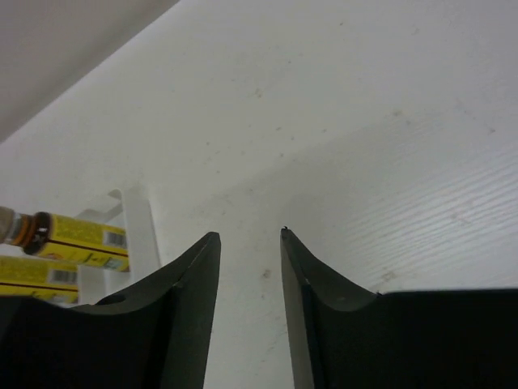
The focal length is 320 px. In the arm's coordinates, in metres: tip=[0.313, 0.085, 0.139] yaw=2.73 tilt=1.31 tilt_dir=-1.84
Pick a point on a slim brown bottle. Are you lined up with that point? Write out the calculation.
Slim brown bottle: pixel (45, 235)
Going straight down, the gripper lands at: (329, 274)
Error right in the image ≈ -0.197 m
Error up in the image ≈ 0.033 m
Image right, in the arm's axes = (cos(yaw), sin(yaw)) = (cos(2.73), sin(2.73)) = (-0.916, 0.400)
Image up, in the arm's axes = (-sin(yaw), cos(yaw)) = (-0.400, -0.916)
Move = error right × image right + error up × image up = -0.197 × (-0.916, 0.400) + 0.033 × (-0.400, -0.916) = (0.167, -0.109) m
Target = tip + move = (0.313, 0.085) + (0.167, -0.109) = (0.480, -0.024) m
Length of the move = √(0.167² + (-0.109)²) = 0.199 m
Lined up (within 0.02 m)? 0.199 ≥ 0.02, so no
